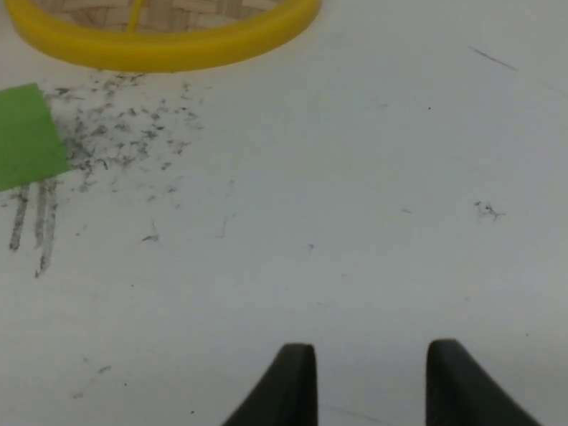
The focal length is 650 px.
If I'm looking through this camera, how far away is the point at (x=51, y=153)? Roughly is fine. 34 centimetres
camera to the point at (x=18, y=238) distance pls
Roughly is fine. 31 centimetres
depth of the point at (x=130, y=210)
Roughly is fine. 33 centimetres
Say the depth of the point at (x=102, y=11). Roughly is fine. 44 centimetres
Depth estimate for the point at (x=64, y=274), please. Roughly is fine. 30 centimetres
How much distance lies between the point at (x=51, y=153) and the point at (x=165, y=292), point to point? Roughly is fine. 10 centimetres
I'd like the distance from the camera to the point at (x=498, y=230). Roughly is fine. 31 centimetres
Is the point at (x=165, y=292) less than 10 centimetres out from the lens? no
